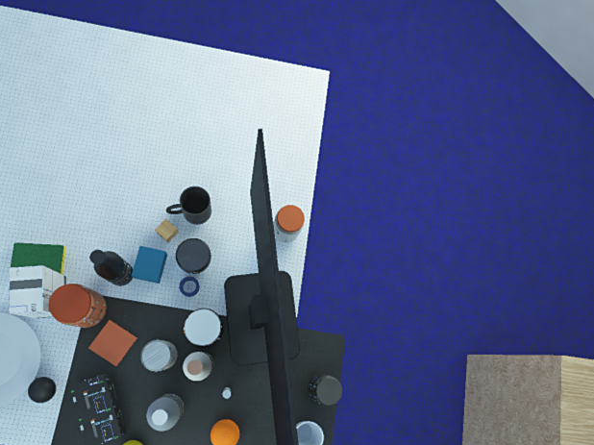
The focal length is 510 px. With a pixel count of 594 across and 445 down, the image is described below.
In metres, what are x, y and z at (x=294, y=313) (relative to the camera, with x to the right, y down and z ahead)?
(-0.005, 0.228, 1.273)

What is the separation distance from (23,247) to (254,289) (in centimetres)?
54.8

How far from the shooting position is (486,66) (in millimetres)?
2605

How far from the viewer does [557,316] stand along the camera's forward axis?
2328mm

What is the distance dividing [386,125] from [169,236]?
1490mm

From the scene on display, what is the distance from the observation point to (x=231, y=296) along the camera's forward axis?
1.264m

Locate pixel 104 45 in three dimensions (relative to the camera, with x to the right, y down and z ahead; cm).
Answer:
(-51.0, -46.8, 139.5)

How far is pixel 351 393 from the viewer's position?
2127 millimetres

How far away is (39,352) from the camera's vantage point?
1.175 meters

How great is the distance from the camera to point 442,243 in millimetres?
2343

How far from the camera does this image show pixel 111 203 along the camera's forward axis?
50.97 inches

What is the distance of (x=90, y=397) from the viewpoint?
1.125m

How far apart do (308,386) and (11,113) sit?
1.004m

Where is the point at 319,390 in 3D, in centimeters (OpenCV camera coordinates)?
(5.1, 37.7, 113.7)

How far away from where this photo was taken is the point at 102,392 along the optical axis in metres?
1.130
